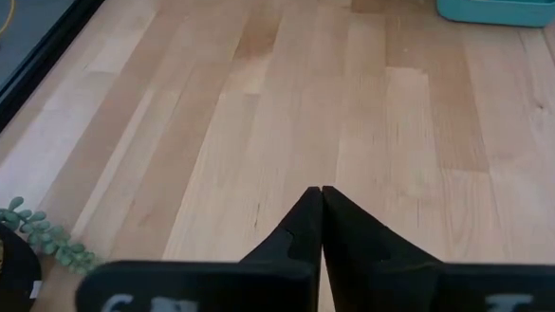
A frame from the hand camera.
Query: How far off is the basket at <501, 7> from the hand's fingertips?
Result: It measures 39.2 centimetres.
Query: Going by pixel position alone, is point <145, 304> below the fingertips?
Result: Yes.
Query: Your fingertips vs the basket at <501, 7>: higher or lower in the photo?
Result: The fingertips are lower in the photo.
